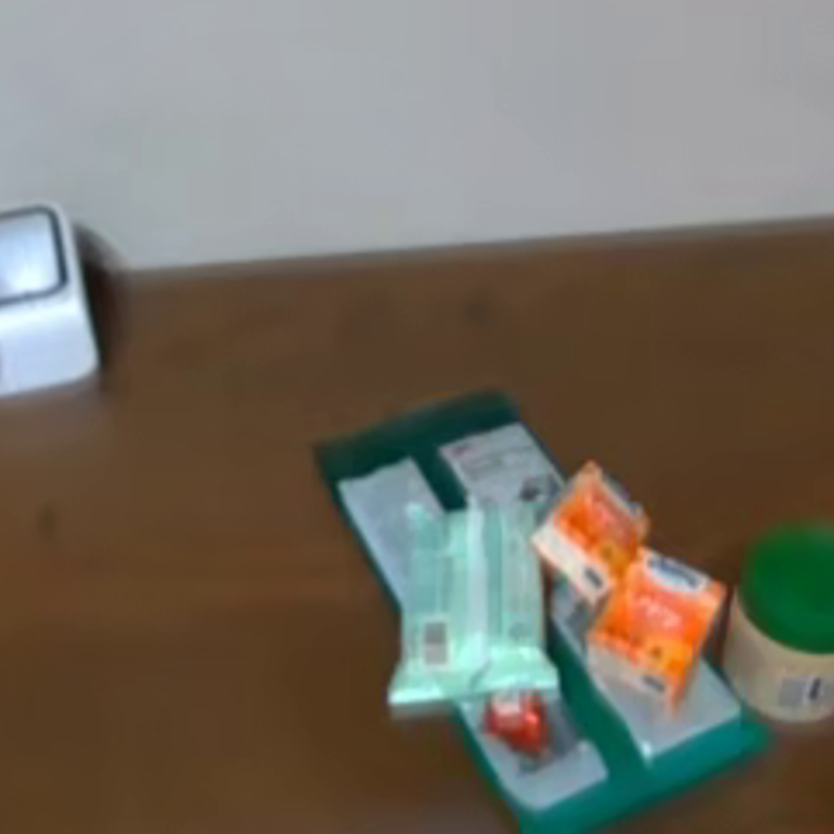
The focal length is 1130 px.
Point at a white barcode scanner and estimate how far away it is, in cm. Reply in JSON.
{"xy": [12, 250], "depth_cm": 80.4}
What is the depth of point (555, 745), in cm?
55.2
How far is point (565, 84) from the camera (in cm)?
83.8
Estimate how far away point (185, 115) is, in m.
0.83
